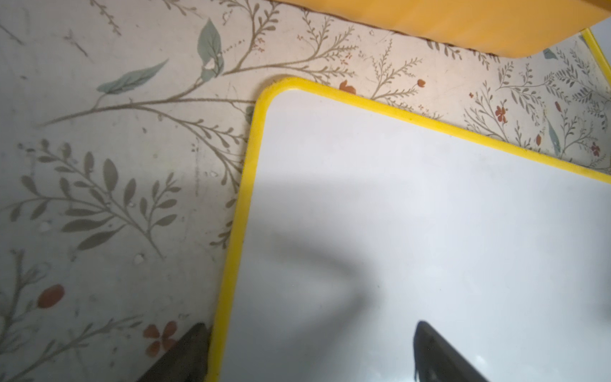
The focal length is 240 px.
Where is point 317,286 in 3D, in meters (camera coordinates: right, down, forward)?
(0.006, 0.043, 0.113)

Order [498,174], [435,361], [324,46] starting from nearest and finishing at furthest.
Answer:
1. [435,361]
2. [324,46]
3. [498,174]

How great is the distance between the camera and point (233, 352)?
0.098 metres

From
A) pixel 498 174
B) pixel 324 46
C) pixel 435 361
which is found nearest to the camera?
pixel 435 361

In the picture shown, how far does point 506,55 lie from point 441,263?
0.539 feet

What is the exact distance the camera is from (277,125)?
0.119 metres

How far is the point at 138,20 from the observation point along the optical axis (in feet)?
0.349

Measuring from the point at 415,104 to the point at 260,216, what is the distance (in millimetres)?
118

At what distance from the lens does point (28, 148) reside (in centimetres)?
8.8

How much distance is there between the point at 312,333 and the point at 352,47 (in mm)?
147

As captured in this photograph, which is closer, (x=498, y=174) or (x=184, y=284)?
(x=184, y=284)

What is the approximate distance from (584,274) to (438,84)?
170 mm

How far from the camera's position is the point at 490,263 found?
141 millimetres

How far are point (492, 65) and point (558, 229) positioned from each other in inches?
5.00

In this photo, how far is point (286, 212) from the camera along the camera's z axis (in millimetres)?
114

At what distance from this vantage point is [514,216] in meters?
0.159

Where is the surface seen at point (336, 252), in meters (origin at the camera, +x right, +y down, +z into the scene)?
(0.015, 0.029, 0.117)

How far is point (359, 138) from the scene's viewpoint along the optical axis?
5.20 inches

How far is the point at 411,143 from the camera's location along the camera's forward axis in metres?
0.143

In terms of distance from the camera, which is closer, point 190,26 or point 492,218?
point 190,26

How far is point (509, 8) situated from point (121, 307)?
231mm

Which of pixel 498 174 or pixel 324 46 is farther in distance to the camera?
pixel 498 174

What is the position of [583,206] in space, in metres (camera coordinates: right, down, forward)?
(0.233, 0.013, 0.196)
